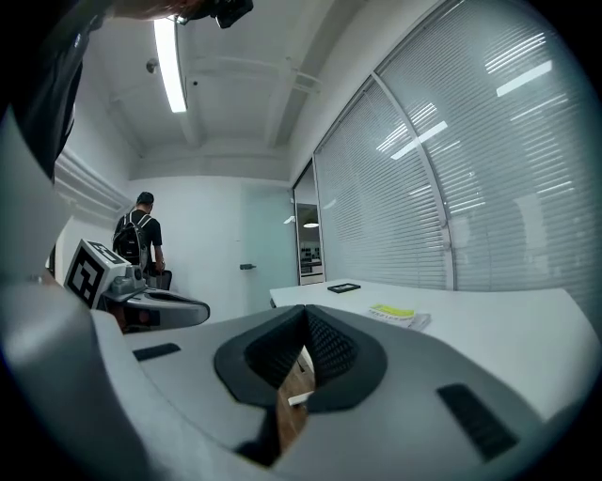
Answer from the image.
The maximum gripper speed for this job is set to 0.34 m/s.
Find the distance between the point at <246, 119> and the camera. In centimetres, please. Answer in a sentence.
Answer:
The camera is 185.8 cm from the point at <246, 119>.
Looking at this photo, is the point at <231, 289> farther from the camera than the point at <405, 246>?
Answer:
Yes
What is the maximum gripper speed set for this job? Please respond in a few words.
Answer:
0.34 m/s.
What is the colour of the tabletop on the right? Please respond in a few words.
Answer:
It is white.
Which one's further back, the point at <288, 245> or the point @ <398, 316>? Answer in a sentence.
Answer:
That would be the point at <288, 245>.
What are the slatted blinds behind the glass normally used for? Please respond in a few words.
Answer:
Controlling light and privacy.
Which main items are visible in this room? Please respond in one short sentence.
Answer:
A person wearing a backpack, a table, window blinds, a ceiling light and a gripper are visible.
